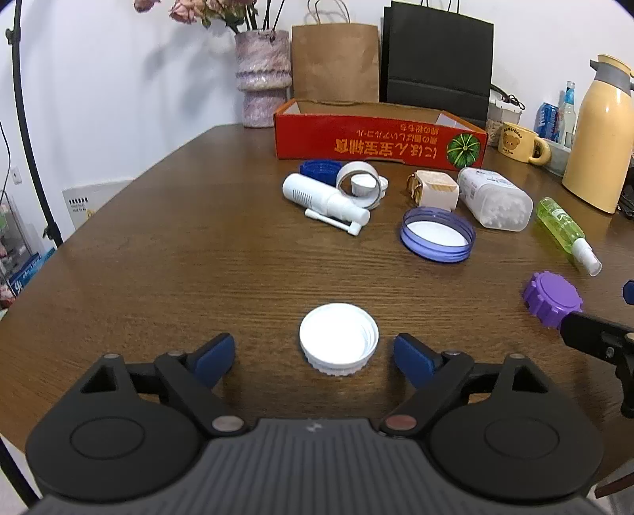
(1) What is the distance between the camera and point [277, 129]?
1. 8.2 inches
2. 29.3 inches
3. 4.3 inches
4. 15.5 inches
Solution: 4
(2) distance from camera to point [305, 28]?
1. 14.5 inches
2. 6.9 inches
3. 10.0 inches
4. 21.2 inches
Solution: 4
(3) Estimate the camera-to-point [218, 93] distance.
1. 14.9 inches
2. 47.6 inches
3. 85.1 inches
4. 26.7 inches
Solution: 4
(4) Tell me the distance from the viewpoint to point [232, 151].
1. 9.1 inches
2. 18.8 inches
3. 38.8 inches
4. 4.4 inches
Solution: 2
